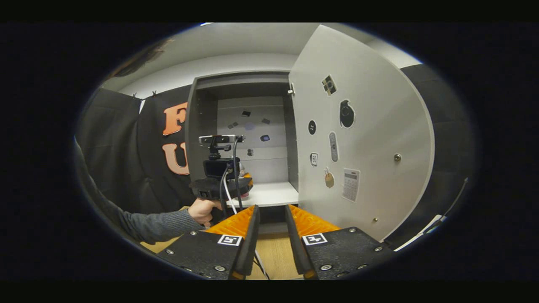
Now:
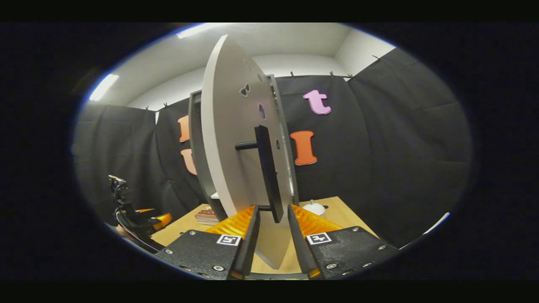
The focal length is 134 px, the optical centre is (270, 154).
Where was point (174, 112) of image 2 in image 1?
[160, 101]
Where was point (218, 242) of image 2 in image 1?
on the gripper
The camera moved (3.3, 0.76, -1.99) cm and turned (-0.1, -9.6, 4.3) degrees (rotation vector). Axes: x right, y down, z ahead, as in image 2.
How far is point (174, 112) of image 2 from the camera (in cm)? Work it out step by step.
In image 1: (160, 101)
Lens distortion: too large to triangulate
Depth by eye ≈ 56.2 cm
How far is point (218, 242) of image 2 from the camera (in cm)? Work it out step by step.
In image 1: it moves with the camera, so can't triangulate
Depth by eye ≈ 5.6 cm
